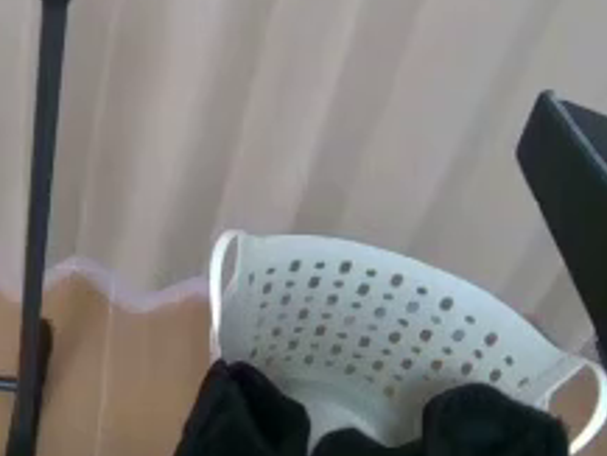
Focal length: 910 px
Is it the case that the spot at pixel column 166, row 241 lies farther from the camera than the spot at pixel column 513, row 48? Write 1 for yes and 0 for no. 1
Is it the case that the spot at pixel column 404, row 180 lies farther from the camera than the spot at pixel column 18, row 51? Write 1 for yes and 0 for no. 1
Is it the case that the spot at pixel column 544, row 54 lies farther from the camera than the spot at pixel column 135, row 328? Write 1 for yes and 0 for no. 0
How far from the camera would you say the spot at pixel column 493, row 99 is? About 1.21 meters.
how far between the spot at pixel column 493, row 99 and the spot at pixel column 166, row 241 Close to 0.50 meters.
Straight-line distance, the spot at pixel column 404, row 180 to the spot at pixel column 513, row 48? ~0.25 meters
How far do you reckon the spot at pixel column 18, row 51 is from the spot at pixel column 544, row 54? I'd say 0.64 meters.
